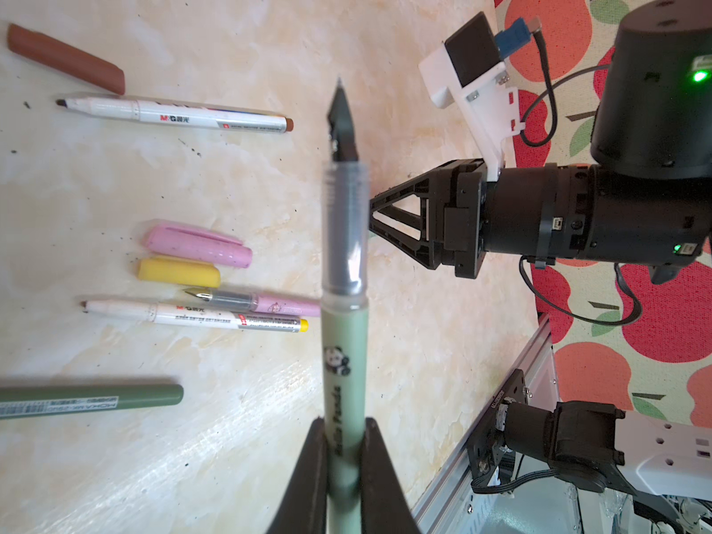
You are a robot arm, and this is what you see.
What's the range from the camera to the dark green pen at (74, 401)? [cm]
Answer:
13.1 centimetres.
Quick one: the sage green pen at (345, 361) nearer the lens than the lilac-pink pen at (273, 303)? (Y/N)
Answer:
Y.
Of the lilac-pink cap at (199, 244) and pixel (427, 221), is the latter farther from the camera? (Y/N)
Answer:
Y.
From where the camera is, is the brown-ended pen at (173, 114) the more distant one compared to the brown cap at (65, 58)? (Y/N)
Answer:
Y.
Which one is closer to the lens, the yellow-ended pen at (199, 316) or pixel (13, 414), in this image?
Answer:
Pixel (13, 414).
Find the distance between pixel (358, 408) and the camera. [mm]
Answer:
78 millimetres.
